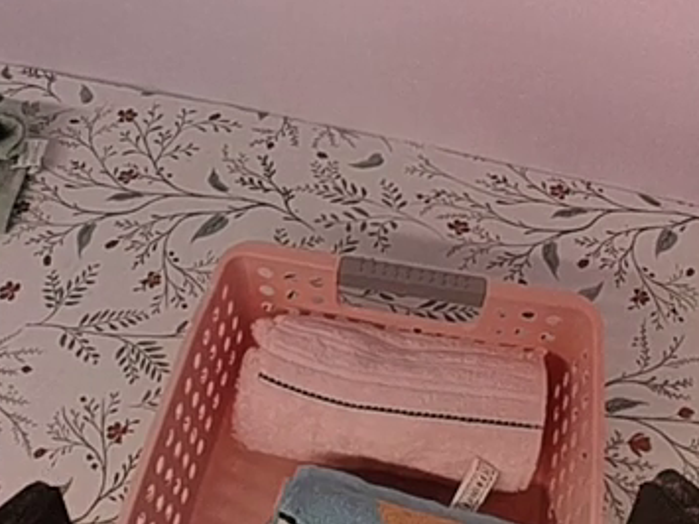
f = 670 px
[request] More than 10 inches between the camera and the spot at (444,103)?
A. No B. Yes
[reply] B
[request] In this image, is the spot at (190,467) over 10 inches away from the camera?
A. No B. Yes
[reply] B
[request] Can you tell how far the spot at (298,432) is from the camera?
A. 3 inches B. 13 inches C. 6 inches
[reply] B
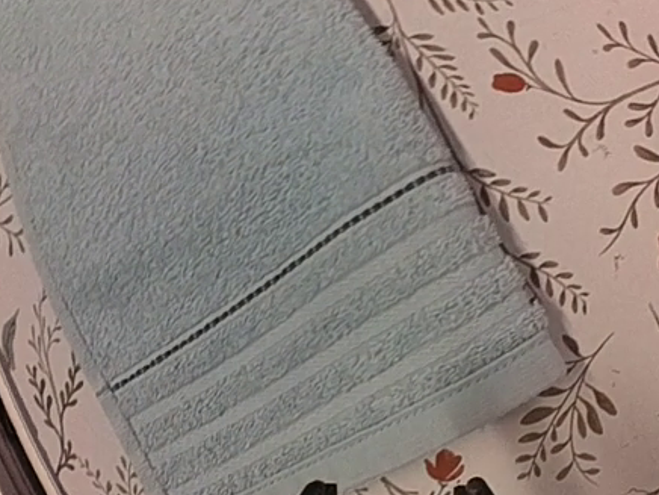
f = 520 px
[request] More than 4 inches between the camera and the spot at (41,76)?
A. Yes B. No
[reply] A
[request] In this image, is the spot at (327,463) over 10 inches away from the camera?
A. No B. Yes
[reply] A
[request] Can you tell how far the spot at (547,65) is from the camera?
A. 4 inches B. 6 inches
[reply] B
